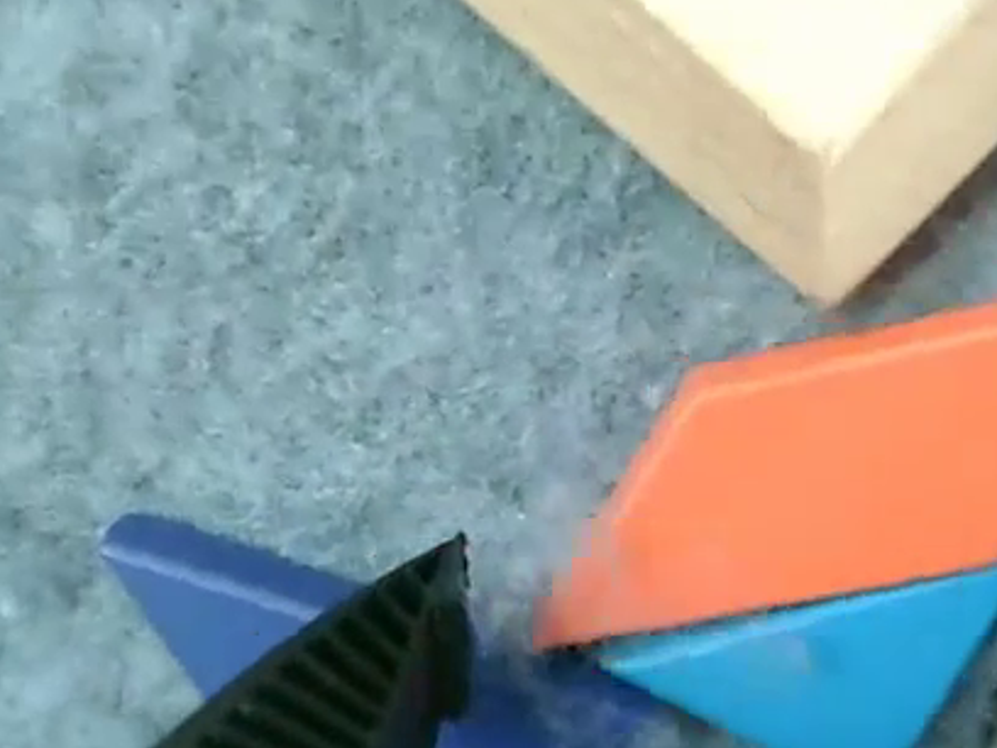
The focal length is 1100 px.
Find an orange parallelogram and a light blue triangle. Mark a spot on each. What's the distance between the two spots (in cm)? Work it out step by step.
Orange parallelogram: at (888, 455), depth ~ 10.7 cm
Light blue triangle: at (834, 683), depth ~ 11.6 cm
Difference in the image plane ~ 2.4 cm
Depth difference = 11.6 - 10.7 = 0.9 cm
Total distance = sqrt(difference in the image plane**2 + depth difference**2) = sqrt(2.4**2 + 0.9**2) = 2.6 cm
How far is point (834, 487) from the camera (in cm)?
10.9
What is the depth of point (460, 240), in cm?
11.3
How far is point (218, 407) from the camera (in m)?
0.121
